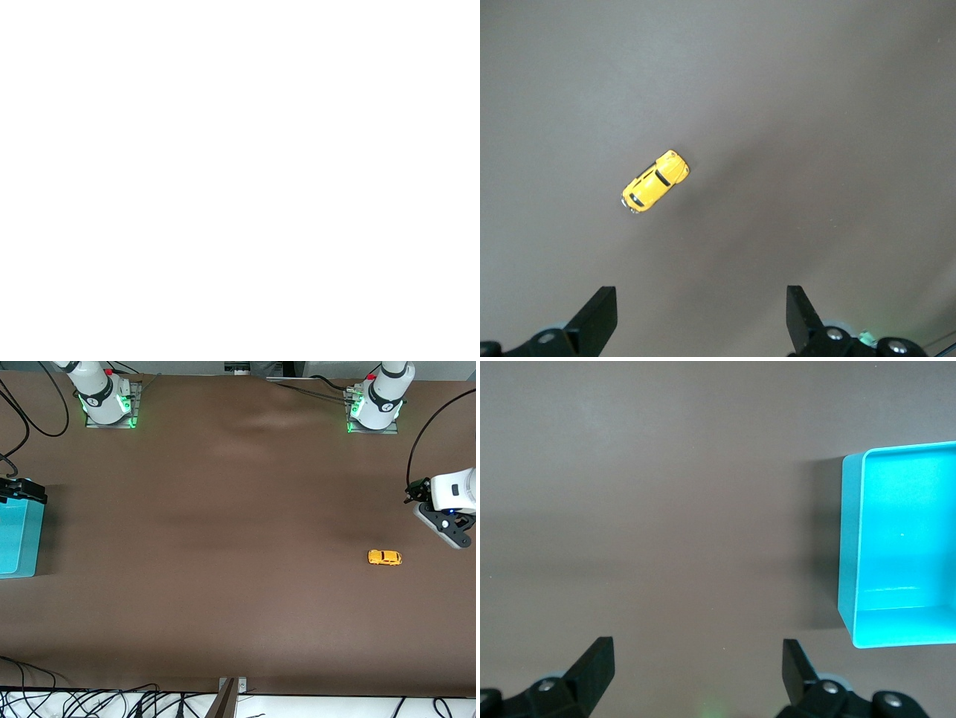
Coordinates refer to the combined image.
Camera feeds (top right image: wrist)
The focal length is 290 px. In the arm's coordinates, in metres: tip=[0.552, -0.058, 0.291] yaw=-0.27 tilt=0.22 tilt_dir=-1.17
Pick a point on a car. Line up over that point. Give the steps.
Car: pixel (655, 180)
Going straight down, the gripper lands at: (687, 175)
Gap right in the picture ~ -0.048 m
Gap up in the picture ~ -0.001 m
Picture right, in the arm's axes = (cos(yaw), sin(yaw)) = (cos(-0.27), sin(-0.27)) = (0.964, -0.267)
Picture up, in the arm's axes = (-sin(yaw), cos(yaw)) = (0.267, 0.964)
Move = gap right * picture right + gap up * picture up = -0.048 * (0.964, -0.267) + (-0.001) * (0.267, 0.964) = (-0.047, 0.012) m
New position = tip + move = (0.552, -0.058) + (-0.047, 0.012) = (0.505, -0.046) m
Length of the move = sqrt((-0.047)**2 + 0.012**2) = 0.049 m
Lined up to begin with (within 0.02 m)? 0.049 >= 0.02, so no
